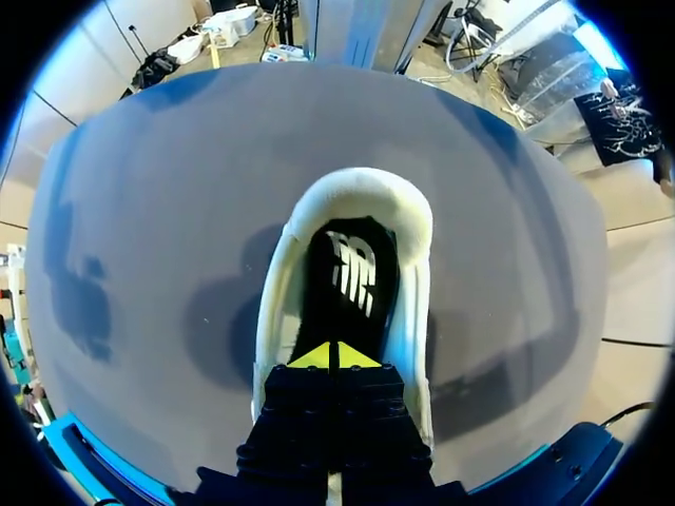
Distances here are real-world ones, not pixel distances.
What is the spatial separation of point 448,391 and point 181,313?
270 mm

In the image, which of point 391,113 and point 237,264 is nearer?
point 237,264

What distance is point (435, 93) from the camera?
20.7 cm

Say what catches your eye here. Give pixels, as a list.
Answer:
- white sneaker (364, 190)

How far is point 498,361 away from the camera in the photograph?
18.7 cm

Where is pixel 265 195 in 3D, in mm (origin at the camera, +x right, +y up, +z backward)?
(-60, 53, -178)

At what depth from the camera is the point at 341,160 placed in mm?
186

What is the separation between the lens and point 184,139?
0.570ft

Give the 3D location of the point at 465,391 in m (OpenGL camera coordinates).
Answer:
(0.142, -0.146, -0.180)

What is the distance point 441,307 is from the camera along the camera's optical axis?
7.25 inches

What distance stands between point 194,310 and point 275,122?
19.1 centimetres

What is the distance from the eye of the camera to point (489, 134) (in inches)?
8.30

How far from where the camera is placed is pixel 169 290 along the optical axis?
0.16m

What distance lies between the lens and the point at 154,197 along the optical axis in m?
0.17

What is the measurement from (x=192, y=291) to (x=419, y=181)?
230 millimetres

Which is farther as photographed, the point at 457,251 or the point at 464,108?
the point at 464,108

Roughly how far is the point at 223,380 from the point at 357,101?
30.4 cm

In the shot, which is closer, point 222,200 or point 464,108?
point 222,200
